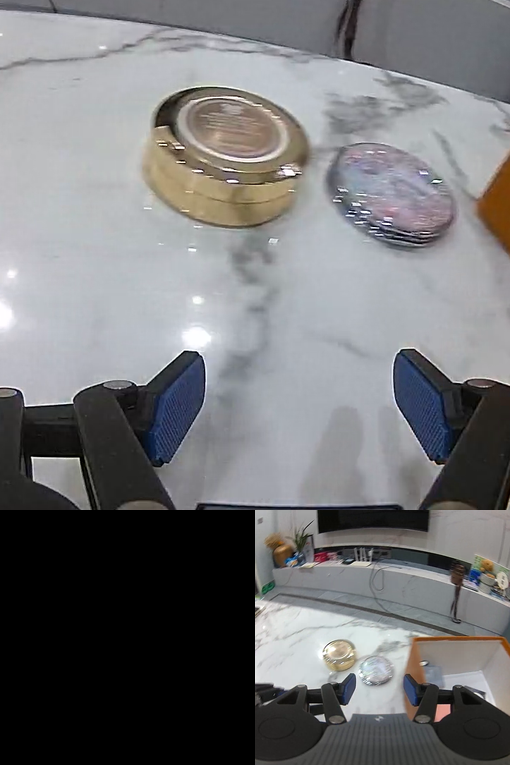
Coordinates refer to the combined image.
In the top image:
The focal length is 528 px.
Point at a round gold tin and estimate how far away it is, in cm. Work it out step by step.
Position in the image: (225, 157)
Opposite edges: (147, 136), (301, 177)
Apparent size = √((301 − 147)² + (177 − 136)²) = 159 px
Actual size ≈ 6.8 cm
Depth = focal length × actual size ÷ apparent size = 528 × 6.8 ÷ 159 = 22.6 cm
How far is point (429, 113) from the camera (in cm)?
36.5
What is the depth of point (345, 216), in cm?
25.7
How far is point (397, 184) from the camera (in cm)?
26.8
